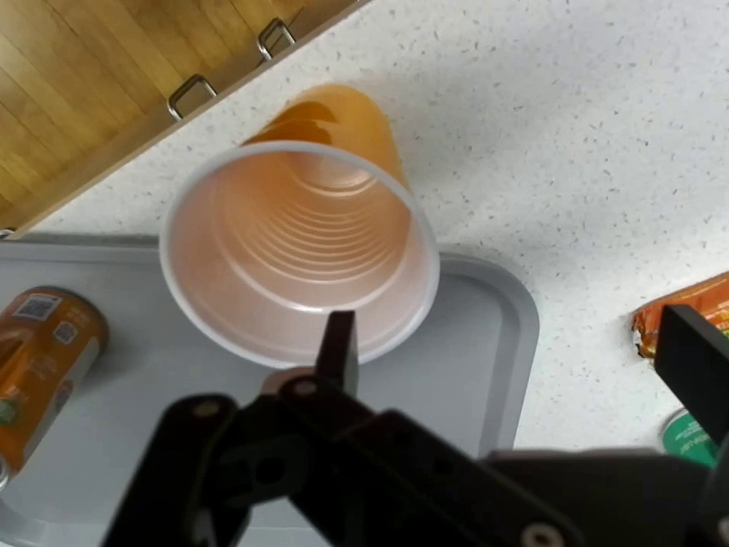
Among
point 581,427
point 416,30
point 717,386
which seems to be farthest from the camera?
point 581,427

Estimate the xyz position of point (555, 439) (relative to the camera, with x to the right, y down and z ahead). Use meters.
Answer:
(0.143, 0.124, 0.410)

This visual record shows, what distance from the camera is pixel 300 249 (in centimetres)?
26.0

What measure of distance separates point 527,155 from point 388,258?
0.105m

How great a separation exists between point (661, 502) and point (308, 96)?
22.3cm

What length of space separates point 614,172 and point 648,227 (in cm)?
4.2

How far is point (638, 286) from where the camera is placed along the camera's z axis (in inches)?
12.94

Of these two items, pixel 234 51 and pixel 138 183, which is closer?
pixel 138 183

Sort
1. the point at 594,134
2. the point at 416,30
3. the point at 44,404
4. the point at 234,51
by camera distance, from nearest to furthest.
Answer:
the point at 416,30
the point at 594,134
the point at 44,404
the point at 234,51

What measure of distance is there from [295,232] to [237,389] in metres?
0.166

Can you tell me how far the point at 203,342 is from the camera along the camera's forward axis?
0.367 metres

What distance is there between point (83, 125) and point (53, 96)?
7.5cm

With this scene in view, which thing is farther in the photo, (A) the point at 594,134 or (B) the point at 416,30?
(A) the point at 594,134

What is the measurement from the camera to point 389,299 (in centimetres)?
21.8

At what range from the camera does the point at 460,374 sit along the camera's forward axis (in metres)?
0.373

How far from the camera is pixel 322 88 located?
0.267 metres

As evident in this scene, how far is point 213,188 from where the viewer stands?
0.202m

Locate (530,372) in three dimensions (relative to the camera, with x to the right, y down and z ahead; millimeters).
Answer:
(112, 67, 372)

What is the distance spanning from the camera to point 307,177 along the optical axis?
11.64 inches

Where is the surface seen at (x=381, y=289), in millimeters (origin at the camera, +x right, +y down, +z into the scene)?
(7, 6, 226)

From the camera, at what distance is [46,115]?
3.967ft

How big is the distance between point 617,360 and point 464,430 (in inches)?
4.65

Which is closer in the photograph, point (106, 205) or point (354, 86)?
point (354, 86)
